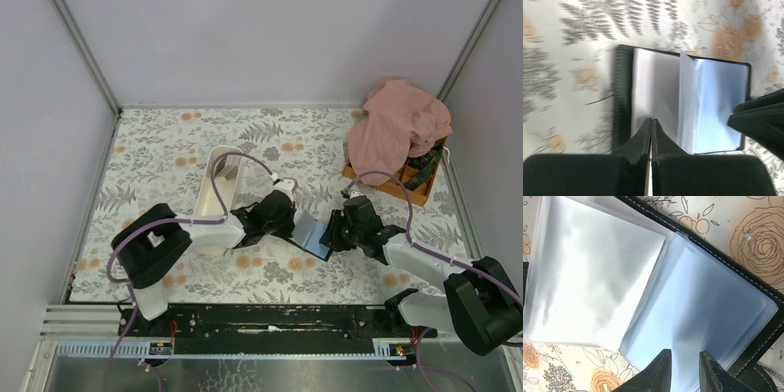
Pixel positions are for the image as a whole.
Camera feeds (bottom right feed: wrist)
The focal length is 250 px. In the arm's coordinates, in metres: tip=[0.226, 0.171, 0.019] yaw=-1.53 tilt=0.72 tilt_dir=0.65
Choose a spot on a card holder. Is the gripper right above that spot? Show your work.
Card holder: at (710, 305)
Spot straight below the gripper: (691, 350)
Gap right in the picture ≈ 0.012 m
Gap up in the picture ≈ 0.030 m
Picture right, in the arm's axes = (cos(yaw), sin(yaw)) = (cos(-1.53), sin(-1.53)) = (0.041, -0.999)
Picture up, in the arm's axes = (-sin(yaw), cos(yaw)) = (0.999, 0.041)
Move = gap right · picture right + gap up · picture up = 0.012 · (0.041, -0.999) + 0.030 · (0.999, 0.041) = (0.030, -0.011) m
Target = tip + move = (0.226, 0.171) + (0.030, -0.011) = (0.256, 0.160) m
Distance to move = √(0.030² + (-0.011)²) = 0.032 m
Lined up (within 0.02 m)? 0.032 ≥ 0.02, so no
